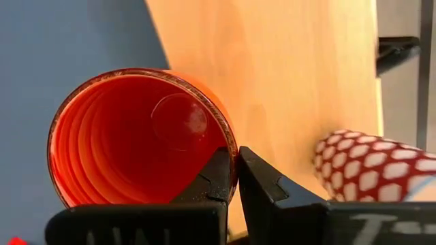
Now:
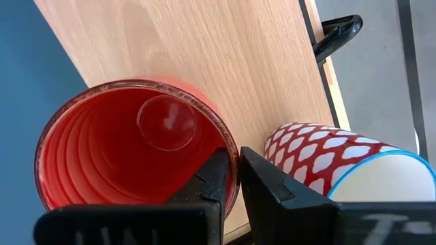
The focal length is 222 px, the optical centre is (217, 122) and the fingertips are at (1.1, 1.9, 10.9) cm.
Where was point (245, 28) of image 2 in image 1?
[321, 41]
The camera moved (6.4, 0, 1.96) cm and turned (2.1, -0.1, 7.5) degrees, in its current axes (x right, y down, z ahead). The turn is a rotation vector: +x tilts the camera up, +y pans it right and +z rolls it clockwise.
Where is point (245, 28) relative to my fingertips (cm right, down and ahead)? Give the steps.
In image 1: (321, 41)
Lens distortion: small
Without the rotation = (321, 41) rotated by (-2.1, 0.1, -7.5) degrees = (309, 37)
Disparity in x = 309 - 245 = 64 px
Pixels from centre = 309 - 217 = 92 px
Depth = (focal length * move right - pixels from centre * move ahead) / disparity = (222 * 6.4 - 92 * 1.96) / 64 = (1420.8 - 180.32) / 64 = 1240.48 / 64 = 19.4 cm
Right of the camera = (x - centre x) * depth / focal length = (245 - 217) * 19.4 / 222 = 2.4 cm
Down from the camera = (y - centre y) * depth / focal length = (28 - 122) * 19.4 / 222 = -8.2 cm
From the fingertips = (right, down, depth) - fingertips = (2.4, -8.2, 19.4) - (1.1, 1.9, 10.9) = (1.3, -10.1, 8.5) cm
Would closing now pinch that exact spot? no
